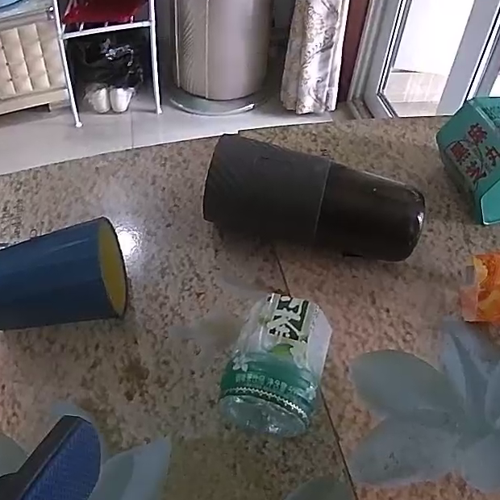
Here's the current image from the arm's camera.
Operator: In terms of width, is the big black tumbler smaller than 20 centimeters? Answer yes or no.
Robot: Yes
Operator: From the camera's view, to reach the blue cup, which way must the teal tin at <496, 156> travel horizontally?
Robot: Left
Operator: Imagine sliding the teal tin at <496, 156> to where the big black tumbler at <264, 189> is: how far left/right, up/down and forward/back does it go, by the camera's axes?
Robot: Left 20.4 centimeters / down 4.2 centimeters / back 4.4 centimeters
